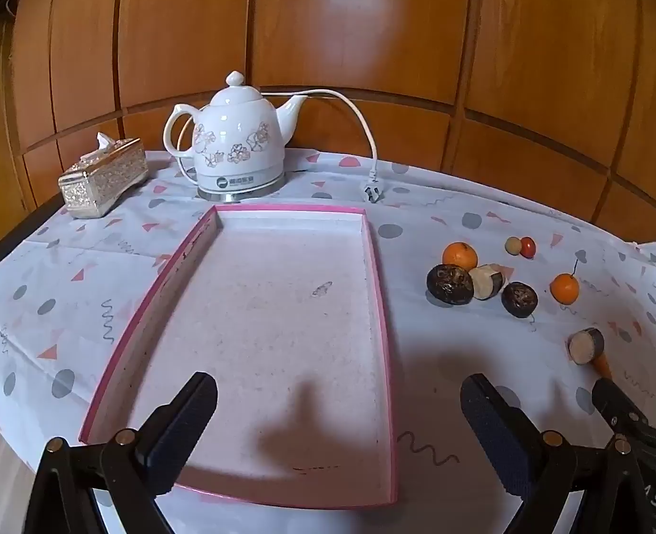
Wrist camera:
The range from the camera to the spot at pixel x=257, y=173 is 42 cm.
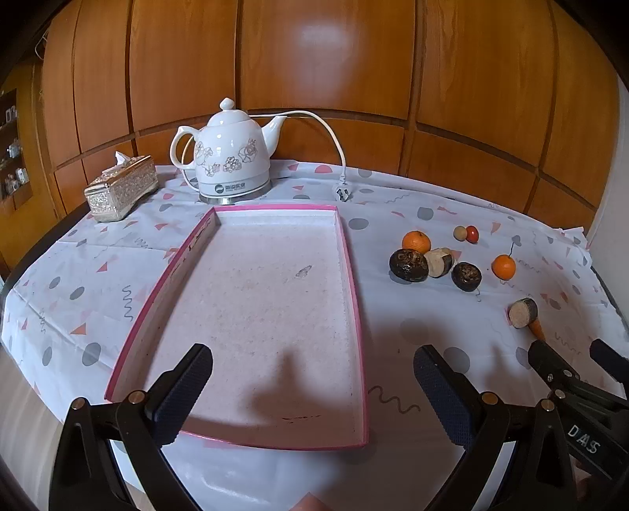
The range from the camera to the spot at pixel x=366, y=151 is 48 cm.
